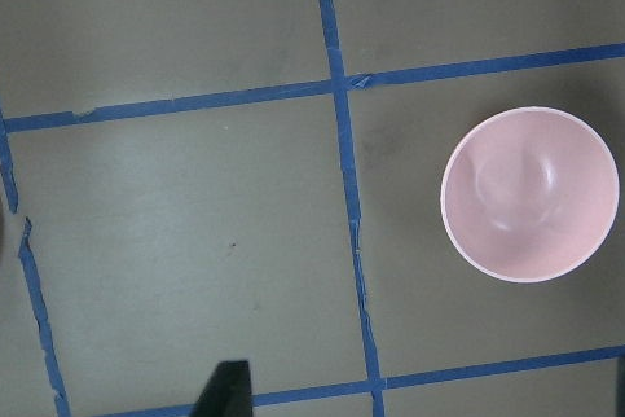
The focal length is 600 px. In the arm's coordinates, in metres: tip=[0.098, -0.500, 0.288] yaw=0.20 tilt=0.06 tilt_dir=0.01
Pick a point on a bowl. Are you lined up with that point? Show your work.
Bowl: at (528, 196)
Going straight down, the gripper lands at: (383, 188)
Gap right in the picture ~ 0.108 m
Gap up in the picture ~ -0.009 m
Picture right, in the arm's axes = (cos(yaw), sin(yaw)) = (cos(0.20), sin(0.20)) = (0.980, 0.199)
Picture up, in the arm's axes = (-sin(yaw), cos(yaw)) = (-0.199, 0.980)
Move = gap right * picture right + gap up * picture up = 0.108 * (0.980, 0.199) + (-0.009) * (-0.199, 0.980) = (0.108, 0.013) m
Goal = tip + move = (0.098, -0.500) + (0.108, 0.013) = (0.206, -0.487) m
Distance to move = sqrt(0.108**2 + 0.013**2) = 0.109 m
Lined up (within 0.02 m)? 0.109 >= 0.02, so no
